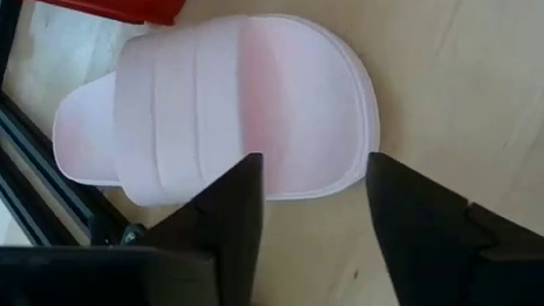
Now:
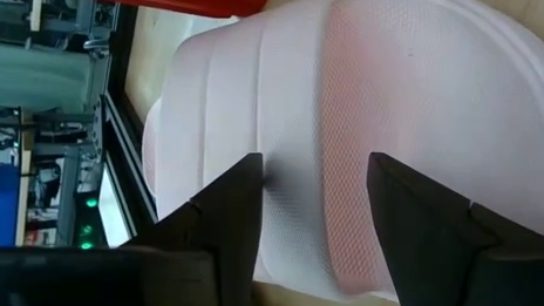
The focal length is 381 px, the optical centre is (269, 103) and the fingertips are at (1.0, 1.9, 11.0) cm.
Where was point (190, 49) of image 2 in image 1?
[138, 51]
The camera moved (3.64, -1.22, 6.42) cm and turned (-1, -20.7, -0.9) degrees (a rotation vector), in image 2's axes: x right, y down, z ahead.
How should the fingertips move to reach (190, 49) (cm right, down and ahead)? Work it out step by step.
Match in image 1: (138, 51)
Lens distortion: small
Corrected for the turn = (138, 51) rotated by (1, 20.7, 0.9) degrees = (281, 46)
Disparity in x = 281 - 190 = 91 px
Pixels from centre = 281 - 269 = 12 px
Depth = (focal length × move right - pixels from centre × move ahead) / disparity = (381 × 3.64 - 12 × 6.42) / 91 = (1386.84 - 77.04) / 91 = 1309.8 / 91 = 14.4 cm
Right of the camera = (x - centre x) × depth / focal length = (190 - 269) × 14.4 / 381 = -3.0 cm
Down from the camera = (y - centre y) × depth / focal length = (49 - 103) × 14.4 / 381 = -2.0 cm
Offset = (right, down, depth) - fingertips = (-3.0, -2.0, 14.4) - (1.0, 1.9, 11.0) = (-4.0, -3.9, 3.4) cm
Between the fingers? no
